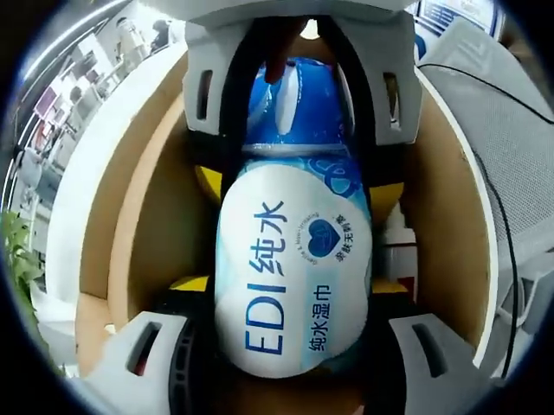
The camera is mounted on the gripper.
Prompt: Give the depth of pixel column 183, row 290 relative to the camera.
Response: It's about 77 millimetres away.

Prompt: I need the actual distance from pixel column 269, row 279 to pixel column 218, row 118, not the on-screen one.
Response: About 78 millimetres apart.

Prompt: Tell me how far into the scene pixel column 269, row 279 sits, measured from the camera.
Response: 77 millimetres from the camera.

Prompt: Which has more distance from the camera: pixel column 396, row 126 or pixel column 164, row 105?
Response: The more distant is pixel column 164, row 105.

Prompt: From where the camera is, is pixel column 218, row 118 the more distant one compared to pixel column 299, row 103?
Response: No.

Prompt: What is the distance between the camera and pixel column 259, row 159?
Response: I'd estimate 111 millimetres.

